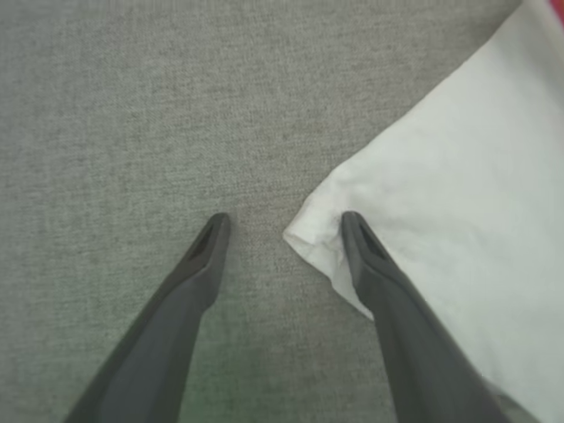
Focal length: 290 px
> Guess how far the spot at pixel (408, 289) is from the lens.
The depth is 0.073 m.
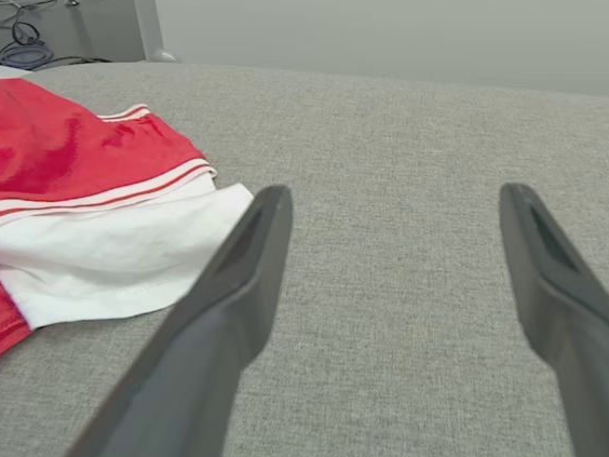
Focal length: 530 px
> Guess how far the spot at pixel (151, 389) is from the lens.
The depth is 0.069 m.
